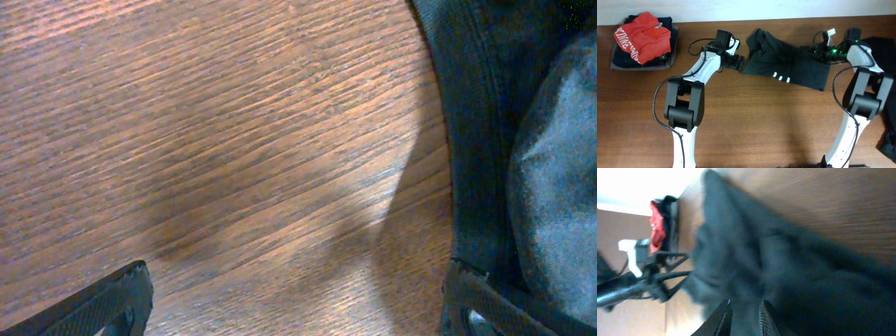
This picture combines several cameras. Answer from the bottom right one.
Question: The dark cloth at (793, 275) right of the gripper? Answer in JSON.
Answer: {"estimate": true}

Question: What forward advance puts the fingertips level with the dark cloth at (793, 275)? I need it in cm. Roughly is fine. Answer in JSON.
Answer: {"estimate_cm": 3}

